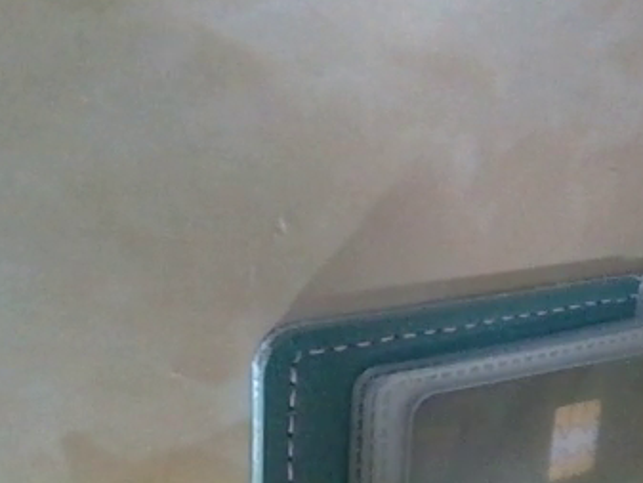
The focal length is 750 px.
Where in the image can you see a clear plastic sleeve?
[519, 445]

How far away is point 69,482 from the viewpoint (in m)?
0.075

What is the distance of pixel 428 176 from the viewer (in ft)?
0.286

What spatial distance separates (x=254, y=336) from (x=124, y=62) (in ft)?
0.101

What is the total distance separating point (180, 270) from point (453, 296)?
36mm

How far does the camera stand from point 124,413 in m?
0.076

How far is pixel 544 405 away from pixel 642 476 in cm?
2.5

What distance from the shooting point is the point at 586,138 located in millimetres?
98

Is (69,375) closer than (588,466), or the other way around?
(69,375)

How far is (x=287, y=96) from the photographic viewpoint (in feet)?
0.251

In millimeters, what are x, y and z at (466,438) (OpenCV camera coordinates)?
(18, 25, 92)

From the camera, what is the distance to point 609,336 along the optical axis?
99 millimetres

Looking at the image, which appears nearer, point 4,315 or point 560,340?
point 4,315

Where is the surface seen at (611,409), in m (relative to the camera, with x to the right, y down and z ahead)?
(0.041, 0.023, 0.102)

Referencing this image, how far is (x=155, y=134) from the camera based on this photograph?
71 millimetres

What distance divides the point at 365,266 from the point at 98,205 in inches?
1.21

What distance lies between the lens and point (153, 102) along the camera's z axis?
0.231ft
